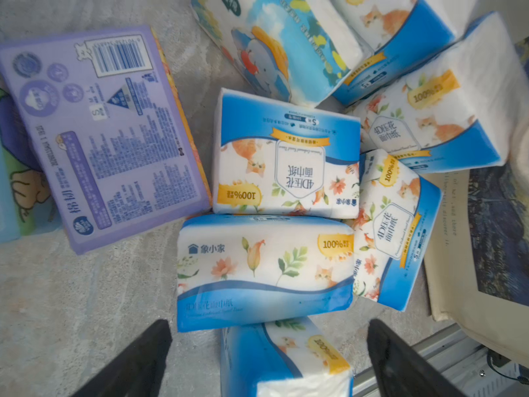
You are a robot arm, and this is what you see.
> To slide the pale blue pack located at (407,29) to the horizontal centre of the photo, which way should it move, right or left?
left
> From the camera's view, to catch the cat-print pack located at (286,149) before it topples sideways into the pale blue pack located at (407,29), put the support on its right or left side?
right
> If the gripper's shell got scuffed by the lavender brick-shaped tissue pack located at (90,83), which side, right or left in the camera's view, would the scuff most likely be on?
left
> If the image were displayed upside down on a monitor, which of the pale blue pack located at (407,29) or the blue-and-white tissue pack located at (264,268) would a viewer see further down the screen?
the pale blue pack
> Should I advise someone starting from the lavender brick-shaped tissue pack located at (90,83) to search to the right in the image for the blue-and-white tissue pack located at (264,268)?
yes
